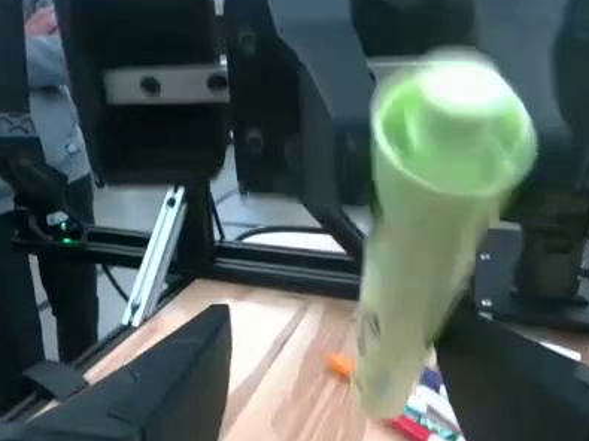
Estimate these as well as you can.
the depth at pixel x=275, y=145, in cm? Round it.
13 cm
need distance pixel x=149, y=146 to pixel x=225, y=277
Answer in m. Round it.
0.40 m
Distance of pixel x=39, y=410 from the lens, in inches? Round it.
14 in
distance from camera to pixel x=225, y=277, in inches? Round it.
21 in
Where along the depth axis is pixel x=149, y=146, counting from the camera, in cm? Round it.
15 cm
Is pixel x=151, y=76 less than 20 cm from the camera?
yep
